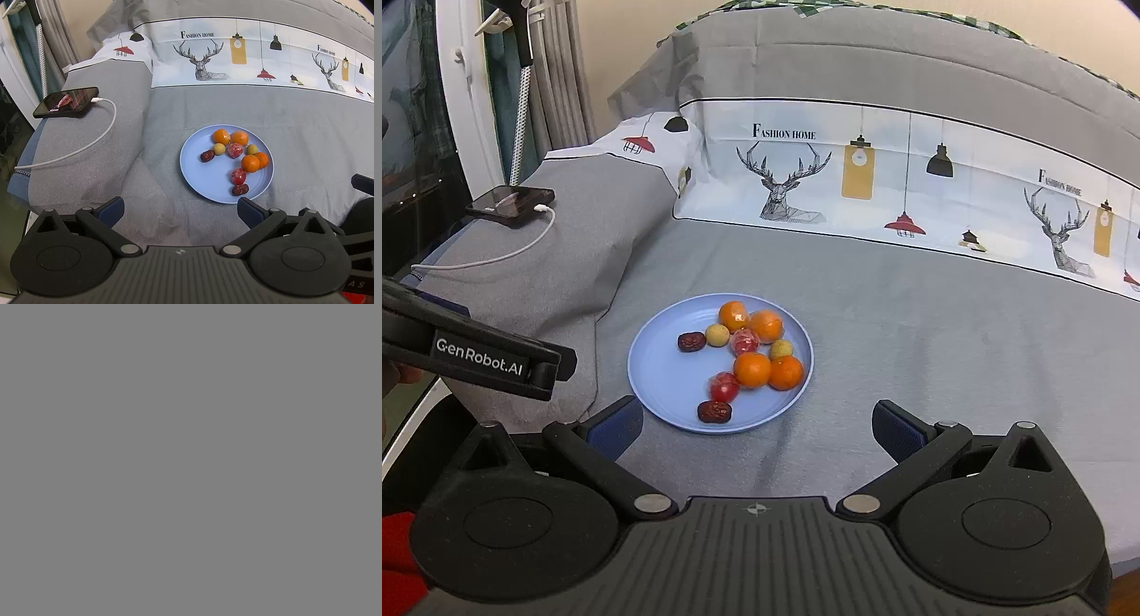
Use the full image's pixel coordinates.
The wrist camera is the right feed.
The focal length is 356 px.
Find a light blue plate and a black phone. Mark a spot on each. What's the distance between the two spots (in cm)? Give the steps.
Light blue plate: at (662, 375), depth ≈ 37.6 cm
Black phone: at (511, 200), depth ≈ 37.2 cm
Difference in the image plane ≈ 31.7 cm
Depth difference = 37.6 - 37.2 = 0.4 cm
Total distance = √(difference in the image plane² + depth difference²) = √(31.7² + 0.4²) = 31.7 cm
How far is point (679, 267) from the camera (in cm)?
54.0
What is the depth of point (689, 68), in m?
0.626
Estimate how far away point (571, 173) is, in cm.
46.8
